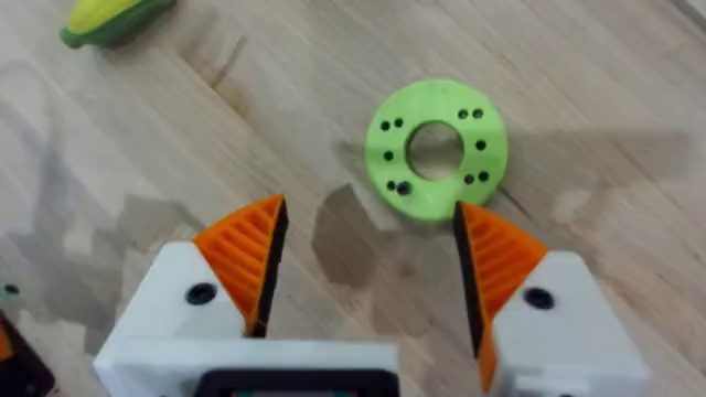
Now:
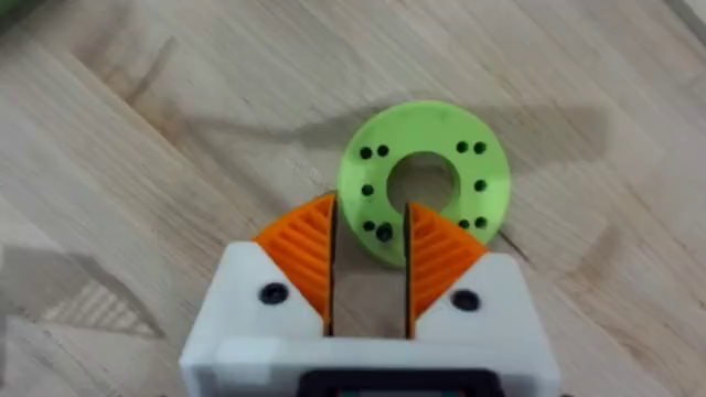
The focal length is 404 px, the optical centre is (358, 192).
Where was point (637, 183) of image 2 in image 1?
[626, 143]
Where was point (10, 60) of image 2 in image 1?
[136, 60]
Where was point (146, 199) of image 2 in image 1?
[221, 159]
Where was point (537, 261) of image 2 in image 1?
[533, 212]
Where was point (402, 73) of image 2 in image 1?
[415, 55]
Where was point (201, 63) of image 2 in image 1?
[263, 55]
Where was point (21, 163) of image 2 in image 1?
[139, 134]
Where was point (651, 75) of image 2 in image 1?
[637, 47]
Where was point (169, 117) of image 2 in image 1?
[239, 97]
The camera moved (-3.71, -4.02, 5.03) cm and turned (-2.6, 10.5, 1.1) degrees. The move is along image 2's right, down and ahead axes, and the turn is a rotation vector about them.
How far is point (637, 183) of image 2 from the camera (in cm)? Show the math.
Same point in image 1: (626, 143)
Lens distortion: small
Without the rotation = (626, 143) rotated by (2.6, -10.5, -1.1) degrees = (530, 126)
Shift in x = 530 - 637 = -107 px
Pixels from centre = 530 - 358 = 172 px
Depth = (focal length · move right - pixels from centre · move ahead) / shift = (404 · (-3.71) - 172 · 5.03) / (-107) = (-1498.84 - 865.16) / (-107) = -2364 / (-107) = 22.1 cm
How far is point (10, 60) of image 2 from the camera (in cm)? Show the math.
Same point in image 1: (136, 60)
Lens distortion: small
Without the rotation = (136, 60) rotated by (2.6, -10.5, -1.1) degrees = (19, 26)
Shift in y = 26 - 60 = -34 px
Pixels from centre = 26 - 192 = -166 px
Depth = (focal length · move down - pixels from centre · move ahead) / shift = (404 · (-4.02) - (-166) · 5.03) / (-34) = (-1624.08 - (-834.98)) / (-34) = -789.1 / (-34) = 23.2 cm
